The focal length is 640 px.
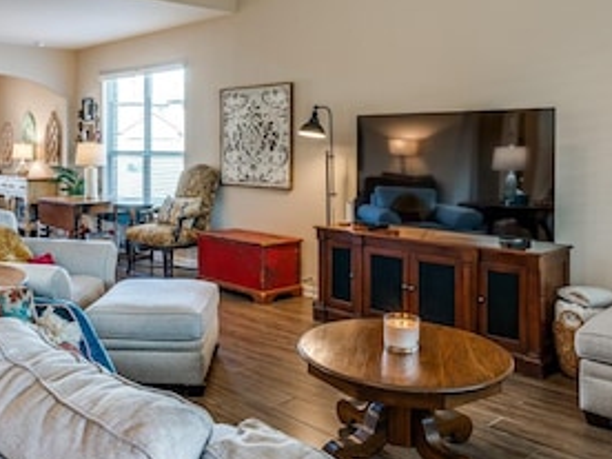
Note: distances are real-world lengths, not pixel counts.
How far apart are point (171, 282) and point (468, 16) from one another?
270cm

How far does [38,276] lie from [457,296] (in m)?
2.49

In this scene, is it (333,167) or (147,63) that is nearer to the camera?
(333,167)

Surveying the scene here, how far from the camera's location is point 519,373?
400 cm

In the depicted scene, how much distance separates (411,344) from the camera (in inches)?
108

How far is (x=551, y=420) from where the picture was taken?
3419 millimetres

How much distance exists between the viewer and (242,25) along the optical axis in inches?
233

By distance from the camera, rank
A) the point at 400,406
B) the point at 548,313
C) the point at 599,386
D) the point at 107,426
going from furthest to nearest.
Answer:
the point at 548,313, the point at 599,386, the point at 400,406, the point at 107,426

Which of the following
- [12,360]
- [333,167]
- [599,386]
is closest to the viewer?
[12,360]

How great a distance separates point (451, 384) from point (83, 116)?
6814 mm

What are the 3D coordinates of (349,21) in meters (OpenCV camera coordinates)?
(0.33, -1.69, 5.10)

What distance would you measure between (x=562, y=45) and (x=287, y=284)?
109 inches

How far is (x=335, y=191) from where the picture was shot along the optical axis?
17.7 ft

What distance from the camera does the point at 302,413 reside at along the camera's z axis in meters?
3.29

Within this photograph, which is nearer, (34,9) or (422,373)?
(422,373)

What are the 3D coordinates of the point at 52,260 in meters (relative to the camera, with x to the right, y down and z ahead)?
(-1.63, 0.20, 3.93)

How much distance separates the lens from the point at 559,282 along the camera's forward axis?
4.13 meters

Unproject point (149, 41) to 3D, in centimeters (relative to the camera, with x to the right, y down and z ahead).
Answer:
(-179, -215, 689)

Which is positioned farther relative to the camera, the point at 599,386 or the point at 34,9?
the point at 34,9

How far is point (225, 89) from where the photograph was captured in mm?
6133

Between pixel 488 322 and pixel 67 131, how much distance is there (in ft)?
20.6

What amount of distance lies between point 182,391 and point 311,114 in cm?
272

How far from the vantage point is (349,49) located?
512 centimetres
